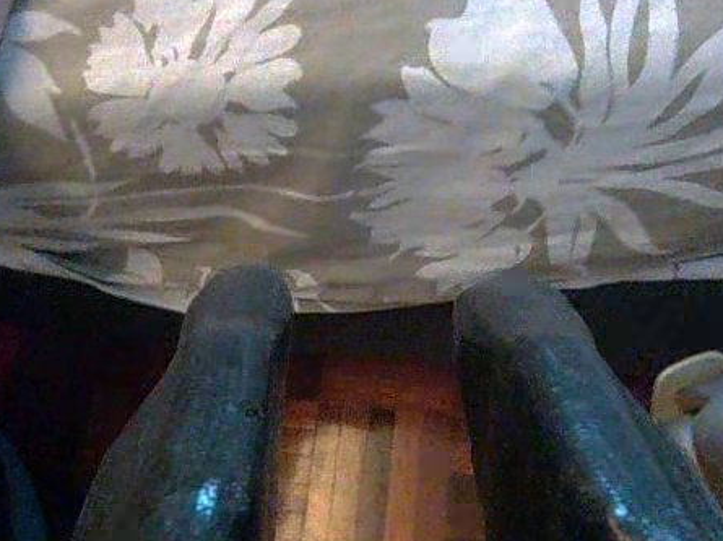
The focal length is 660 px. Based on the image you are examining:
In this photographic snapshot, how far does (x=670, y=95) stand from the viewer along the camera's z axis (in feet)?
0.832

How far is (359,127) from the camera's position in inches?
11.29

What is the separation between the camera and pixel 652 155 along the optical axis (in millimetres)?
276

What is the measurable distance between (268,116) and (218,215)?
8.5 centimetres

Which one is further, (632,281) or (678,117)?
(632,281)

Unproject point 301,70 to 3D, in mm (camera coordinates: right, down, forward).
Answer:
(-26, -83, 273)

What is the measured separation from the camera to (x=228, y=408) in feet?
0.209

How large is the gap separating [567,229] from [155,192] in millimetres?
211

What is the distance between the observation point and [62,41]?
0.947 ft

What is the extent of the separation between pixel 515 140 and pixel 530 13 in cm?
5.1

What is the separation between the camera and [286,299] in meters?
0.092

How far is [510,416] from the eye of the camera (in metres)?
0.075

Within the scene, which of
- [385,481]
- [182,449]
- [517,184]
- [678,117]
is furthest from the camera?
[385,481]

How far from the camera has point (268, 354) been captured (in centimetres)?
7.3

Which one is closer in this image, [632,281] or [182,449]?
[182,449]

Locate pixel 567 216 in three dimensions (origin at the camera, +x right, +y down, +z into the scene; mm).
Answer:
(96, -25, 315)

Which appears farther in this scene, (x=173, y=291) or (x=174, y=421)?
(x=173, y=291)

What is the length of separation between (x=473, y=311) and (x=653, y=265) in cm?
28.9

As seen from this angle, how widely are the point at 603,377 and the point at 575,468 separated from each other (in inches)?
0.47

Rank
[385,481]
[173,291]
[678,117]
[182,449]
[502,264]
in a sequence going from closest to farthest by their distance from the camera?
[182,449], [678,117], [502,264], [173,291], [385,481]

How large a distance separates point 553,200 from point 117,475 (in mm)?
274

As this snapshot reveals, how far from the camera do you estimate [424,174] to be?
1.001 ft

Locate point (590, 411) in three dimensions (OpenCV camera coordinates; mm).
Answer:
(22, 14, 65)
